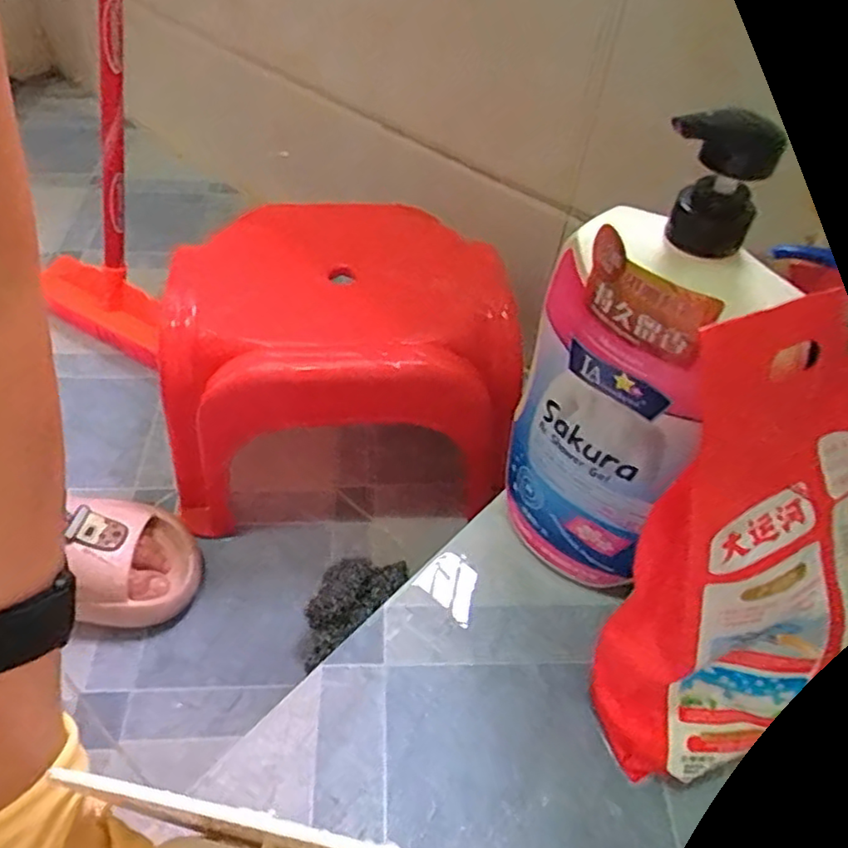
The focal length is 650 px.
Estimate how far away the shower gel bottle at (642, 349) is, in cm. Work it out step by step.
Edge pixels: (772, 120), (522, 542)
True size ≈ 28.7 cm
Size in the image = √((772 - 522)² + (542 - 120)²) = 490 px
Distance = focal length × true size / size in the image = 650 × 28.7 / 490 = 38.1 cm
